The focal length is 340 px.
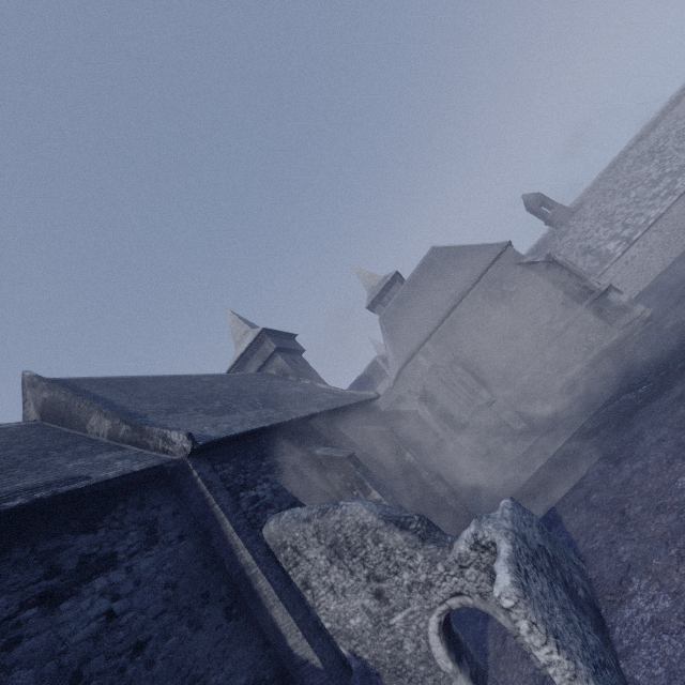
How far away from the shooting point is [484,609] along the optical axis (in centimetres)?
550

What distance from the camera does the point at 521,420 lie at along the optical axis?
18562 mm

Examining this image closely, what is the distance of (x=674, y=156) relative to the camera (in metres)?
27.1

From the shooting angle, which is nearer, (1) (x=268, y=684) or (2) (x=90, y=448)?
(1) (x=268, y=684)

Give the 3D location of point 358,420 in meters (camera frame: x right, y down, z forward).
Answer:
(0.74, 3.70, 16.34)

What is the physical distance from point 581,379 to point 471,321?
634 cm

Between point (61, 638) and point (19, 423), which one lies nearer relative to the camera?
point (61, 638)

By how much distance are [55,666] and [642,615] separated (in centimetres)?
791

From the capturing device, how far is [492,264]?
65.2 ft

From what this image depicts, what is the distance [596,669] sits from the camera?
3.86m

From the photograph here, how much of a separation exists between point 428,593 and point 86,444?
8.47 metres

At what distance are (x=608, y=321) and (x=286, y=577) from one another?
61.1 feet

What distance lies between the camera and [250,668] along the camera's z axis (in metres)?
6.14

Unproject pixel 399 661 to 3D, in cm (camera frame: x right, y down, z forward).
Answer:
(103, 577, 619)

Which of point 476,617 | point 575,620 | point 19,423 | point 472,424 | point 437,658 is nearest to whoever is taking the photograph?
point 575,620

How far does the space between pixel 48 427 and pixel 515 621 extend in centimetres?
1208

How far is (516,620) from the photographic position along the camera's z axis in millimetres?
3977

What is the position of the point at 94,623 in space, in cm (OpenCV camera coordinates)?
(-374, 424, 517)

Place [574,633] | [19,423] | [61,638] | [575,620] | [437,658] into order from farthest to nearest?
[19,423] → [437,658] → [61,638] → [575,620] → [574,633]

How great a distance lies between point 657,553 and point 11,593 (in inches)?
374

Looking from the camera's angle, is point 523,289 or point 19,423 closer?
point 19,423

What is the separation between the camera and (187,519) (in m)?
7.50

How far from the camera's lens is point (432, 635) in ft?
19.3
